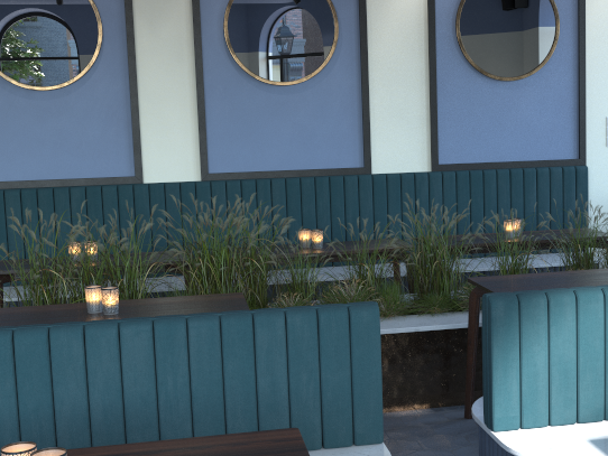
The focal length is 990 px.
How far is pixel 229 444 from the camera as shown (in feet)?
8.70

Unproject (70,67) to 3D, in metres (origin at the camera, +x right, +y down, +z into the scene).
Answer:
(-1.67, -1.15, 7.35)

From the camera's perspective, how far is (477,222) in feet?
25.6

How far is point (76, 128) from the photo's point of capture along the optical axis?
7.41 metres

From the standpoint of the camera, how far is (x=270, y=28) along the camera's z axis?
750cm

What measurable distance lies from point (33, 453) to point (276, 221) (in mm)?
5332

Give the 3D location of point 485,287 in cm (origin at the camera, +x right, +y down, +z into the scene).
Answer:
(88, 29, 480)

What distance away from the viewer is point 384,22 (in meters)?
7.62

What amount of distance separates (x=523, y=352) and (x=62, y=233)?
4641 mm

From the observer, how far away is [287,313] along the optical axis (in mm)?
3423

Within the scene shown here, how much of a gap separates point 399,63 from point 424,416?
3.31 meters

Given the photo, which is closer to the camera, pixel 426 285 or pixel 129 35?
pixel 426 285

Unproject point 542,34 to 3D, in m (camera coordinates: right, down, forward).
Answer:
(1.89, -1.54, 7.77)

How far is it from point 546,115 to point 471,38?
88cm

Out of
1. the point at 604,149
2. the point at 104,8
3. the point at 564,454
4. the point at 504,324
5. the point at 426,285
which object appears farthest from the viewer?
the point at 604,149

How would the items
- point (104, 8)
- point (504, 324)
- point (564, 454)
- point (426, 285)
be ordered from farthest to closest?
point (104, 8) > point (426, 285) > point (504, 324) > point (564, 454)

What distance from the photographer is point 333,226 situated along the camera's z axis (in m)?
7.65

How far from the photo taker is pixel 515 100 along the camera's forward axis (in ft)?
25.6

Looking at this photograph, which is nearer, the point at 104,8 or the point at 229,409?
the point at 229,409

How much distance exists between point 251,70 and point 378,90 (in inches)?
38.5

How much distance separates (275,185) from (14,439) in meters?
4.41

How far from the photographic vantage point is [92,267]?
5.60 metres

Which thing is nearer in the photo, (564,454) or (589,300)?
(564,454)
